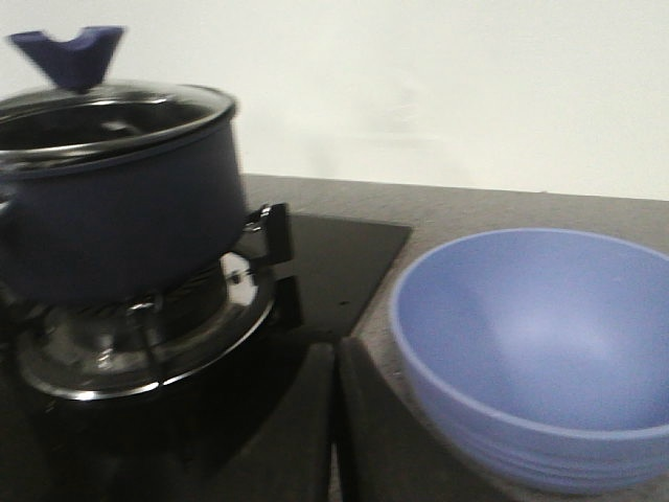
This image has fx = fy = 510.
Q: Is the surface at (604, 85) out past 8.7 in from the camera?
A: yep
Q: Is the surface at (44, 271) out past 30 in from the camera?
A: nope
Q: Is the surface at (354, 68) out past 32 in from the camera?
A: nope
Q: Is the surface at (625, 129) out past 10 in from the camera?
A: yep
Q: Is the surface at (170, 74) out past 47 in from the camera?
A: nope
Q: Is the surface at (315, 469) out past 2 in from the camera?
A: yep
